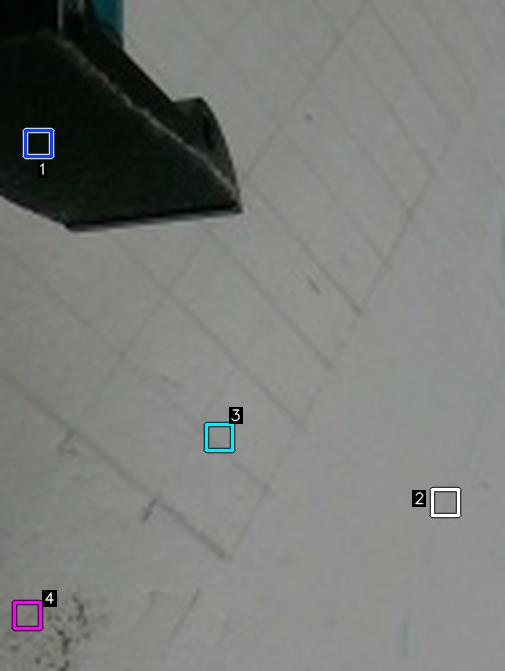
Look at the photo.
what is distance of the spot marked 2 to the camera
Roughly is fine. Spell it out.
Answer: two hundred twenty-seven millimetres
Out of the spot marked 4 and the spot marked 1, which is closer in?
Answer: the spot marked 1
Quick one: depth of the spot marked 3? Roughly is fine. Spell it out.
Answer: one hundred seventy-nine millimetres
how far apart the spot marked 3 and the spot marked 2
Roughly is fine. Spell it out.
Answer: eighty-four millimetres
